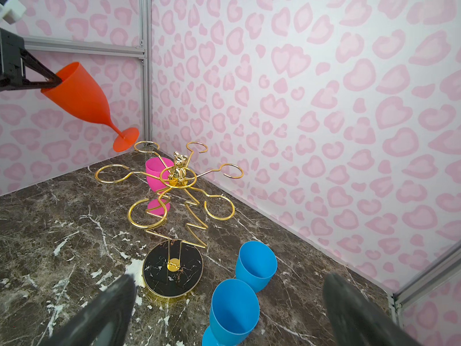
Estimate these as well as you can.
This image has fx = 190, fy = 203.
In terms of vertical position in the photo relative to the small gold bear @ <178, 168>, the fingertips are further down.
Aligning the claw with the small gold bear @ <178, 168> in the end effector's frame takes 92 mm to the left and 60 mm down.
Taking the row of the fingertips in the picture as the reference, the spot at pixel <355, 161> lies above it.
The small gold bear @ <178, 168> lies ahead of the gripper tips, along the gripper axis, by 252 mm.
